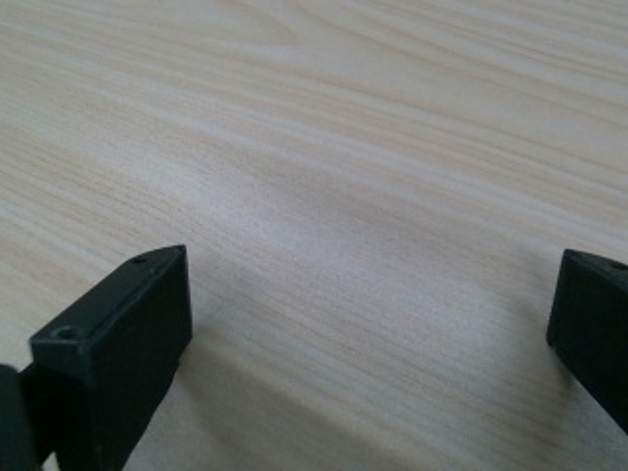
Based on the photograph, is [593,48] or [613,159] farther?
[593,48]

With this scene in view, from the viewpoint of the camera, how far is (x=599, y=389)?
0.242ft

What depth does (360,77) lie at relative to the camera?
0.465ft

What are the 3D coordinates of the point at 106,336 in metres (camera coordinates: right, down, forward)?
(-0.028, 0.014, 0.058)

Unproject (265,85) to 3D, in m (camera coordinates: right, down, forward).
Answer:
(-0.016, -0.050, 0.141)

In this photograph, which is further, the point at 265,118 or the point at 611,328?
the point at 265,118

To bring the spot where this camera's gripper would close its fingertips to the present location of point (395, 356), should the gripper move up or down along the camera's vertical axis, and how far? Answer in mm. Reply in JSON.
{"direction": "down", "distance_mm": 22}

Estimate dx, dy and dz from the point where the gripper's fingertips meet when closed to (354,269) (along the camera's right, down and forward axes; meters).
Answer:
(-0.002, 0.002, -0.003)

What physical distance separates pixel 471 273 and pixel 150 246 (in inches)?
3.32

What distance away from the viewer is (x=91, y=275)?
0.11 meters

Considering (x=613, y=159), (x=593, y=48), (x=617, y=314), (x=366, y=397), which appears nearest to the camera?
(x=617, y=314)

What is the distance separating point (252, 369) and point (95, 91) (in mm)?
106

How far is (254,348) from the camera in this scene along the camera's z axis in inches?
3.98

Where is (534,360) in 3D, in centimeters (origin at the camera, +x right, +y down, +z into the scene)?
(5.2, 2.9, 9.8)

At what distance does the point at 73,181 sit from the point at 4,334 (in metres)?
0.04

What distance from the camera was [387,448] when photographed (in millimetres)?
90

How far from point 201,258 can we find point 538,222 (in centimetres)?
9.1

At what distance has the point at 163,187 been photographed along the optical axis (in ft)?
0.40

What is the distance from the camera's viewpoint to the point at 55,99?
140mm

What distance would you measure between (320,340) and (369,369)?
13 millimetres

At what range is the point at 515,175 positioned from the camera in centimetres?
12.2

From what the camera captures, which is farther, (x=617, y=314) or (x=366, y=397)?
(x=366, y=397)

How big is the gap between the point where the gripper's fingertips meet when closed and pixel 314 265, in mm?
12

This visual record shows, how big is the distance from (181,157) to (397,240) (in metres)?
0.07

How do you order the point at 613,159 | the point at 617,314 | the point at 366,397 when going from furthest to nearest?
1. the point at 613,159
2. the point at 366,397
3. the point at 617,314

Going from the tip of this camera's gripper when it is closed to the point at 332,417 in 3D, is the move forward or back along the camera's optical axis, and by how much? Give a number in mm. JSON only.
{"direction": "back", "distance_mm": 19}

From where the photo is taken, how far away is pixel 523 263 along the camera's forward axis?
0.358ft
